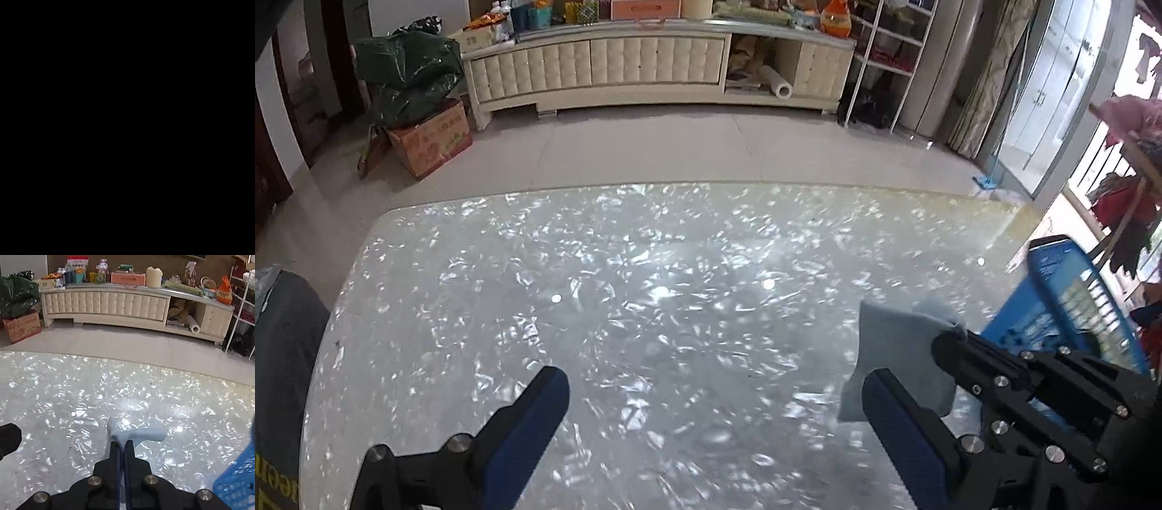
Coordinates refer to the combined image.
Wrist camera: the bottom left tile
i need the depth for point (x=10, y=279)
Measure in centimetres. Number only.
108.7
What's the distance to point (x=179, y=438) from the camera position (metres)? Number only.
0.250
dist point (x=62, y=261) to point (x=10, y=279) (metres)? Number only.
0.561
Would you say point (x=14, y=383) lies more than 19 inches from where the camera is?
No.
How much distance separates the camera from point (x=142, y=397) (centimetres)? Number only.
30.9
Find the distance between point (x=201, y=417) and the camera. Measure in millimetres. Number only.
285
